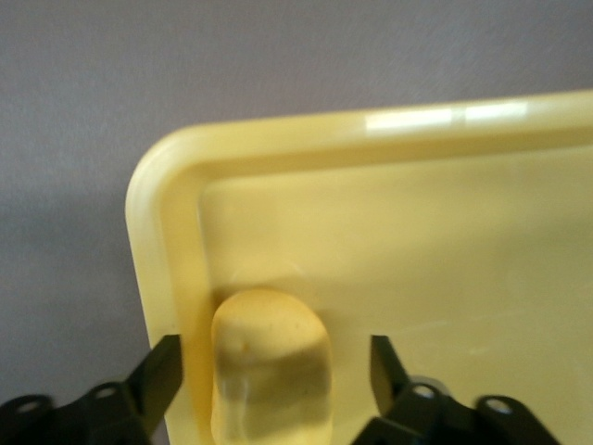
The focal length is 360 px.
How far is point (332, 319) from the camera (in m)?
0.20
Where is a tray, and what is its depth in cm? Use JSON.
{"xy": [389, 135], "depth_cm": 16.3}
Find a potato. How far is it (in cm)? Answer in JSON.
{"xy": [270, 363], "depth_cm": 16.5}
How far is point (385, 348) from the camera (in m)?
0.14
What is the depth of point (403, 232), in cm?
19.1
